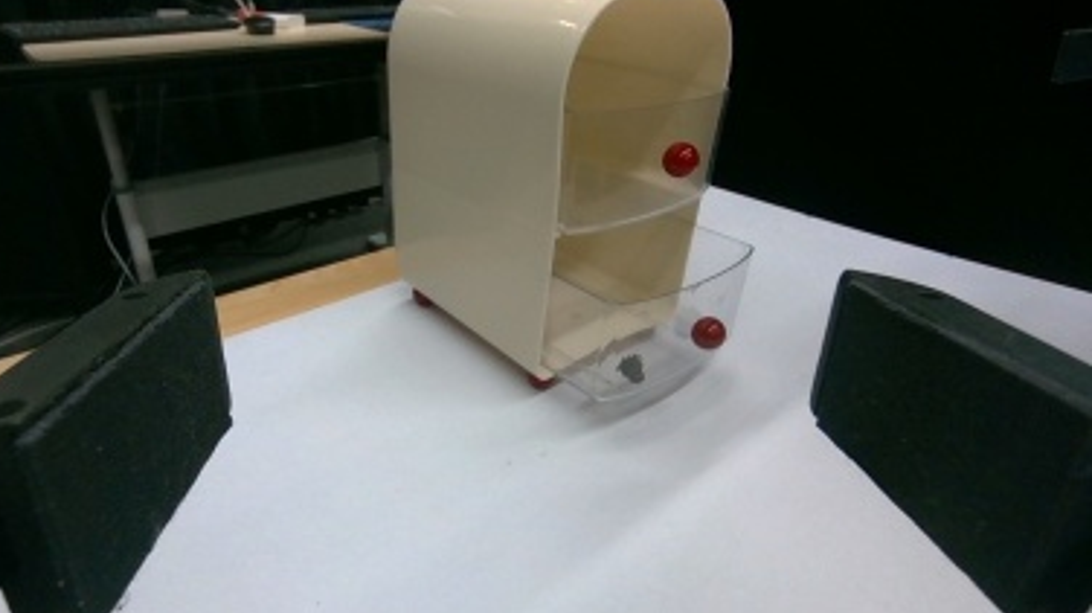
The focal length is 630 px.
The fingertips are 17.0 cm off the table.
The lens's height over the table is 22.8 cm.
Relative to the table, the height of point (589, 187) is 13.0 cm.
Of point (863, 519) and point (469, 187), point (863, 519) is lower.
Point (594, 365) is 4.7 cm above the table.
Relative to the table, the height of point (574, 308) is 7.3 cm.
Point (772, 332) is 0.0 cm above the table.
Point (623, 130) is 15.7 cm above the table.
